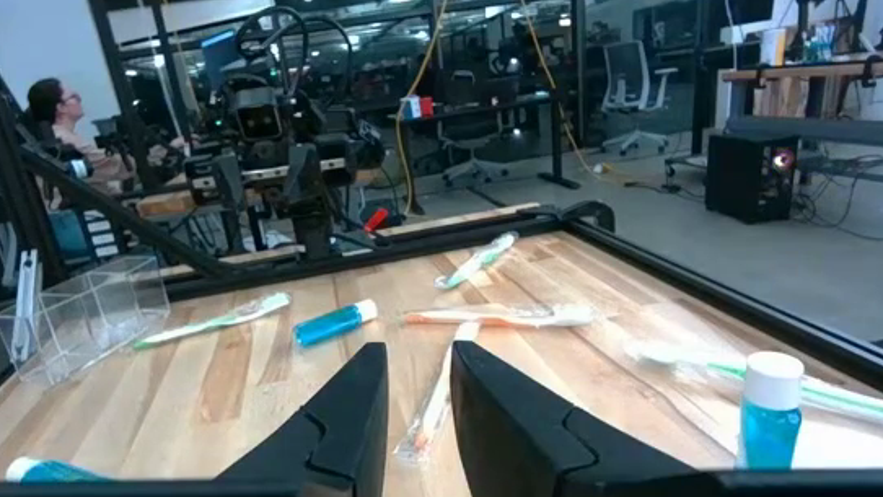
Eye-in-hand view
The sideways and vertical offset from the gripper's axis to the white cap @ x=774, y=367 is 6.9 inches right and 2.7 inches down.
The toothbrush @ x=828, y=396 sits 14.9 inches from the gripper's fingertips.
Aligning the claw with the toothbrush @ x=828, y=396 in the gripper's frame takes 11.3 inches right and 5.4 inches down.
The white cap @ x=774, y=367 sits 8.9 inches from the gripper's fingertips.
